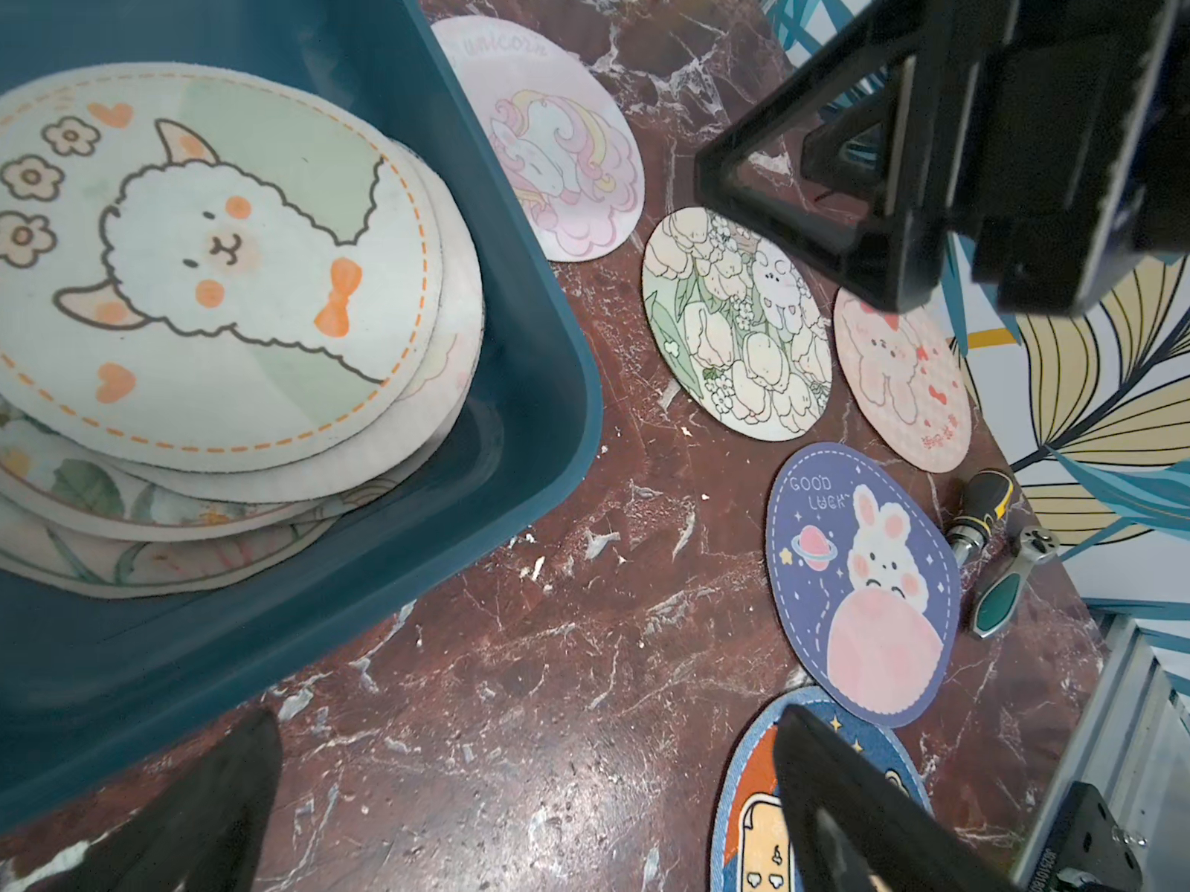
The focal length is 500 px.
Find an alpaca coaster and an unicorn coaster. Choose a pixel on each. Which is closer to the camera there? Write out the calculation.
Alpaca coaster: pixel (183, 236), depth ≈ 19.9 cm
Unicorn coaster: pixel (550, 119), depth ≈ 34.9 cm
Compare the depths: 19.9 < 34.9
Closer to the camera: alpaca coaster
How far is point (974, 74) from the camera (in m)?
0.10
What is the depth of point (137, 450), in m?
0.18
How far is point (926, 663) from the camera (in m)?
0.35
